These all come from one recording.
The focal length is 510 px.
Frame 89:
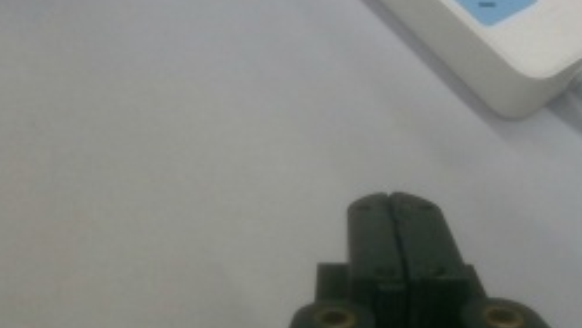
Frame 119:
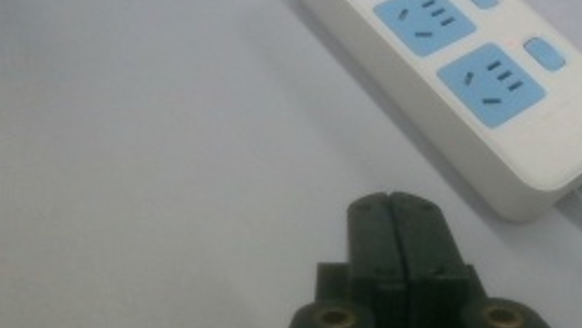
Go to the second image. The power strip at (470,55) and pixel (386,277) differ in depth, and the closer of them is pixel (386,277).
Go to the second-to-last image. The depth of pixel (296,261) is 18.8 cm.
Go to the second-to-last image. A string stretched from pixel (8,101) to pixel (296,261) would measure 13.7 cm.
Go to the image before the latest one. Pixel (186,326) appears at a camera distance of 17.6 cm.
